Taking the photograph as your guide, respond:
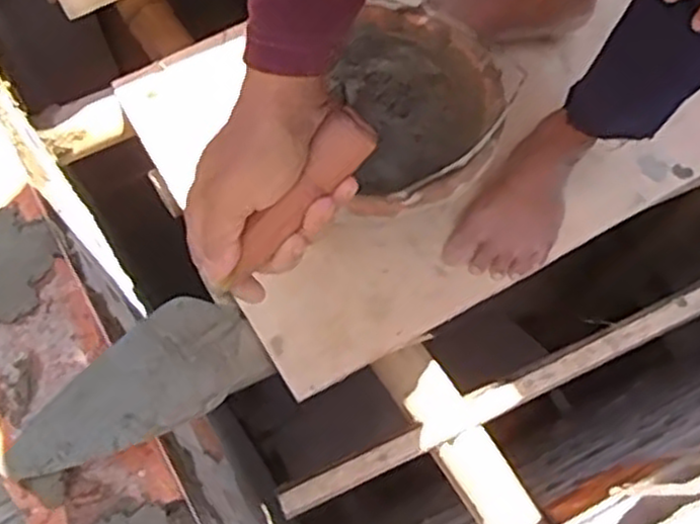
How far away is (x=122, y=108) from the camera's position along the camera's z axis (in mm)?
917

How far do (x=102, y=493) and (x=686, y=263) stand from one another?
1.841m

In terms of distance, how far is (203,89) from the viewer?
939mm

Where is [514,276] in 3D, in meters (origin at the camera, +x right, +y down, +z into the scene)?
(0.186, 0.017, 0.889)

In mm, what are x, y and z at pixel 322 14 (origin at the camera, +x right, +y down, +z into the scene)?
(-14, -125, 384)

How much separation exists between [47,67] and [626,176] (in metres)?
0.835

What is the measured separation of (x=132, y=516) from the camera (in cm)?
46.3

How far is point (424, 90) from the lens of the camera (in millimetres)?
863

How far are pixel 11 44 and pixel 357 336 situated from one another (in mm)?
686

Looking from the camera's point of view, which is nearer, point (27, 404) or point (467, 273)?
point (27, 404)

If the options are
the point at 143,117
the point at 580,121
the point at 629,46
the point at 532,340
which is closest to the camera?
the point at 629,46

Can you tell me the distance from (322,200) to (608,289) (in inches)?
69.72

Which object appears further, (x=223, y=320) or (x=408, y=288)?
(x=408, y=288)

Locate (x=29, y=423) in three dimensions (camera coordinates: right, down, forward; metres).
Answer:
(-0.209, 0.106, 0.477)

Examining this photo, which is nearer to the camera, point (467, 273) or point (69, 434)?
point (69, 434)

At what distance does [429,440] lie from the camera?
2.812 feet

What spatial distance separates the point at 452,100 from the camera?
0.850m

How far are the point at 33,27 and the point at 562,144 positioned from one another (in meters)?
0.764

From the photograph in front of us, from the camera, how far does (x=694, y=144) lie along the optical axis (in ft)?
3.176

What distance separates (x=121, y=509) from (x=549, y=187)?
0.609 metres

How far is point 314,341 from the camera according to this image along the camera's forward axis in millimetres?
837

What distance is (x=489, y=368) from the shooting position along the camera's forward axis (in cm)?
203.1

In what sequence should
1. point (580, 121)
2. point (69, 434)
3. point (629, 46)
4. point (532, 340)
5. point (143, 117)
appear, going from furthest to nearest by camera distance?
point (532, 340), point (143, 117), point (580, 121), point (629, 46), point (69, 434)
